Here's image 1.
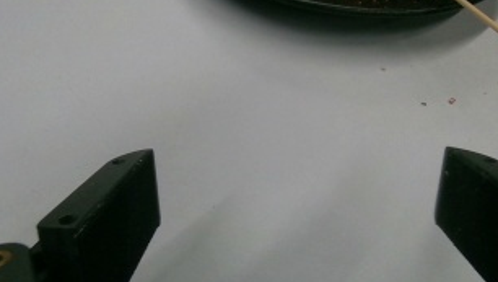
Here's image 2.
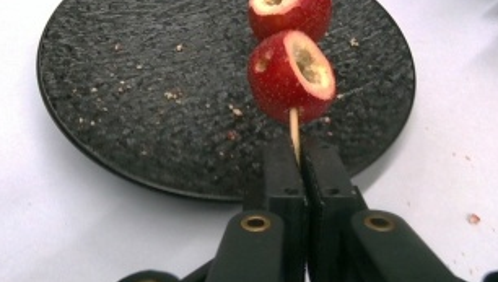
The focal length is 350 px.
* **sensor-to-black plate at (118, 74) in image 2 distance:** 193 millimetres
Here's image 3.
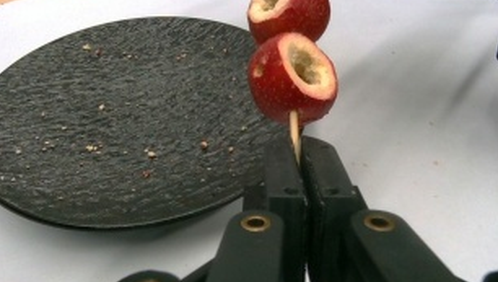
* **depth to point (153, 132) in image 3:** 227 millimetres
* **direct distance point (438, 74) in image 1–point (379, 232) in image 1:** 94 millimetres
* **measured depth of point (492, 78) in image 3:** 293 millimetres
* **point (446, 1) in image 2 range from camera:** 289 millimetres
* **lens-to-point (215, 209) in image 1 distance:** 130 millimetres
